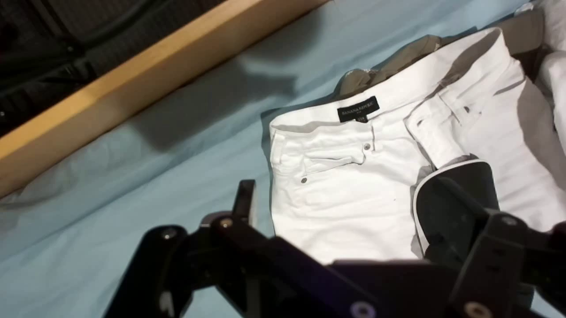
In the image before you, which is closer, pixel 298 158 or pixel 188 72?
pixel 188 72

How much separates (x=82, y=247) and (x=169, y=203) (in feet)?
0.53

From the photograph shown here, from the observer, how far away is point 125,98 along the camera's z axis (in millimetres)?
371

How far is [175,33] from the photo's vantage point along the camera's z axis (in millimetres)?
311

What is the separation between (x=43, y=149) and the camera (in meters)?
0.38

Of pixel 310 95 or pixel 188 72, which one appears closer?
pixel 188 72

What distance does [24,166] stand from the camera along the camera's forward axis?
406mm

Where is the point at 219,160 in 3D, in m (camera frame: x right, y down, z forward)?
(-0.097, 0.002, 0.494)

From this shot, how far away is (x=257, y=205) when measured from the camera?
51.2cm

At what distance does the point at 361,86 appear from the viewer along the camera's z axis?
44.9 centimetres

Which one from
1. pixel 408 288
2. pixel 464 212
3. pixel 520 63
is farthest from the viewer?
pixel 520 63

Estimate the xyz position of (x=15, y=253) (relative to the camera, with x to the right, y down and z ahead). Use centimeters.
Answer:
(-42.6, 15.1, 52.0)

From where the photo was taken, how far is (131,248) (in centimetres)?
52.4

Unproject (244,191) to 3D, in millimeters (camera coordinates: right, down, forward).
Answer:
(-17, 14, 141)

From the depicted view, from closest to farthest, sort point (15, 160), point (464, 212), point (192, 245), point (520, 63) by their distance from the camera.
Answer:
1. point (192, 245)
2. point (464, 212)
3. point (15, 160)
4. point (520, 63)

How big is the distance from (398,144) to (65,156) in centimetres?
48.3

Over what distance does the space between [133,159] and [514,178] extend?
0.57 metres

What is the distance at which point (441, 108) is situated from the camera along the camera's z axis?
17.70 inches

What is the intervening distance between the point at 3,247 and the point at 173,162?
1.003 feet

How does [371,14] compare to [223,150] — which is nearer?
[371,14]

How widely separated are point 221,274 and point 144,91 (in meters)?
0.33

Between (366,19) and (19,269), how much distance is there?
25.88 inches

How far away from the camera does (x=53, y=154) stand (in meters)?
0.42
